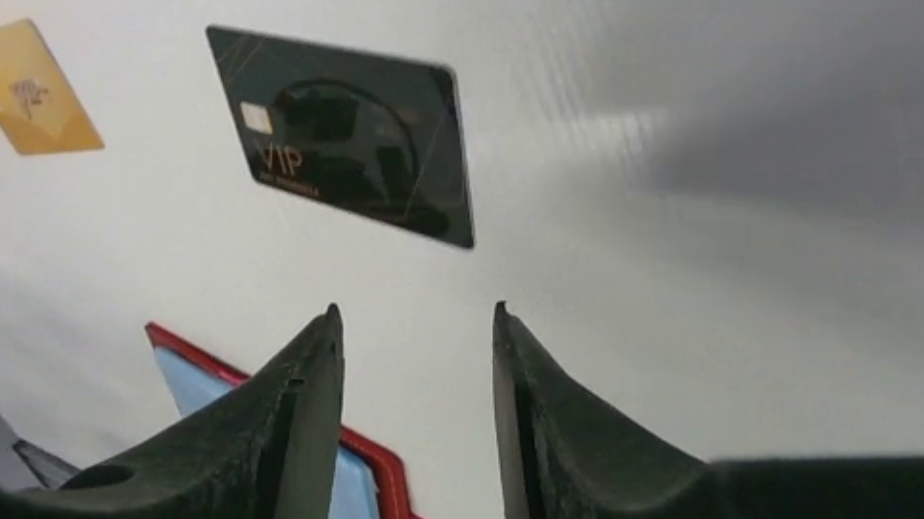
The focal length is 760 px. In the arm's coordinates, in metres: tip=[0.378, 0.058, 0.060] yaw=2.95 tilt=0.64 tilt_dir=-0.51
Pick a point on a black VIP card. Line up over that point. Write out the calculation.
Black VIP card: pixel (351, 131)
Going straight down, the gripper lands at: (536, 207)
Error right in the picture: about -0.056 m
Error up in the picture: about 0.002 m
Picture right, in the arm's axes = (cos(yaw), sin(yaw)) = (cos(2.95), sin(2.95)) = (-0.982, 0.190)
Picture up, in the arm's axes = (-sin(yaw), cos(yaw)) = (-0.190, -0.982)
Move = error right * picture right + error up * picture up = -0.056 * (-0.982, 0.190) + 0.002 * (-0.190, -0.982) = (0.055, -0.013) m
Target = tip + move = (0.378, 0.058) + (0.055, -0.013) = (0.433, 0.045) m
Distance to move = sqrt(0.055^2 + (-0.013)^2) = 0.057 m
Lined up before the move (within 0.02 m)? 0.057 >= 0.02, so no
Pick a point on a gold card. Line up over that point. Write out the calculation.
Gold card: pixel (10, 67)
Going straight down, the gripper lands at: (536, 207)
Error right in the picture: about -0.236 m
Error up in the picture: about -0.027 m, after correcting for the viewing angle (in raw pixels, the point is above the landing spot)
Picture right, in the arm's axes = (cos(yaw), sin(yaw)) = (cos(2.95), sin(2.95)) = (-0.982, 0.190)
Picture up, in the arm's axes = (-sin(yaw), cos(yaw)) = (-0.190, -0.982)
Move = error right * picture right + error up * picture up = -0.236 * (-0.982, 0.190) + (-0.027) * (-0.190, -0.982) = (0.237, -0.018) m
Target = tip + move = (0.378, 0.058) + (0.237, -0.018) = (0.615, 0.040) m
Distance to move = sqrt(0.237^2 + (-0.018)^2) = 0.238 m
Lined up before the move (within 0.02 m)? 0.238 >= 0.02, so no
